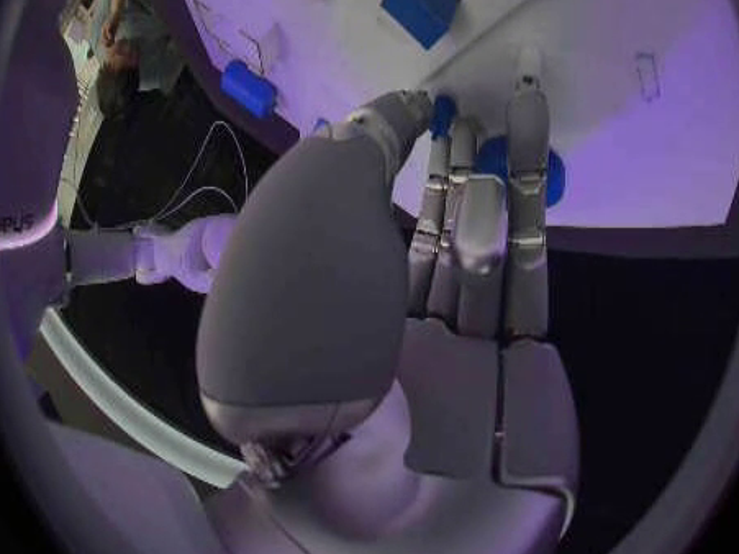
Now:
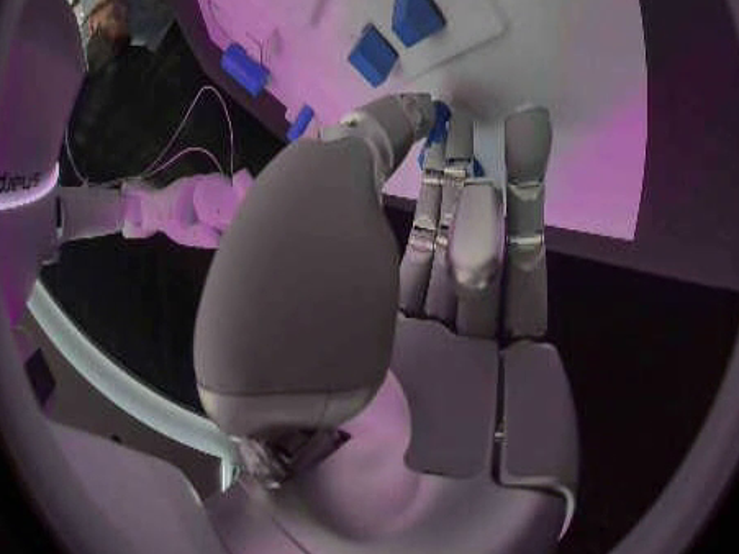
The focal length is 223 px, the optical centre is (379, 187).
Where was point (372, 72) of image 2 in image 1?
[426, 21]
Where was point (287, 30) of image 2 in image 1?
[290, 17]
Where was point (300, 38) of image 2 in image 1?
[307, 24]
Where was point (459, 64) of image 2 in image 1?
[554, 3]
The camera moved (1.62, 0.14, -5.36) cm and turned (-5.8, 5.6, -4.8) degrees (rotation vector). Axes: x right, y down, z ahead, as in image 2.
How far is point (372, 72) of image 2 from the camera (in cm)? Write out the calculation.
In image 1: (426, 21)
Lens distortion: too large to triangulate
Depth ≈ 11.1 cm
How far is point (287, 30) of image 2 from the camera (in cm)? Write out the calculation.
In image 1: (290, 17)
Lens distortion: too large to triangulate
Depth ≈ 15.7 cm
